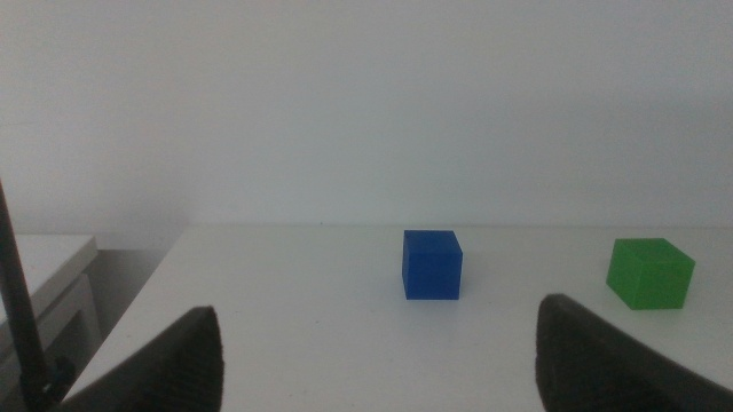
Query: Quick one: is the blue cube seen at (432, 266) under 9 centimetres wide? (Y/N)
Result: Y
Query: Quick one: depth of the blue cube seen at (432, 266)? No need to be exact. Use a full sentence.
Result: The scene depth at the blue cube seen at (432, 266) is 49 centimetres.
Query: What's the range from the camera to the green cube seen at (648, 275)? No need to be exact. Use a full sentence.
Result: As far as I can tell, the green cube seen at (648, 275) is 47 centimetres from the camera.
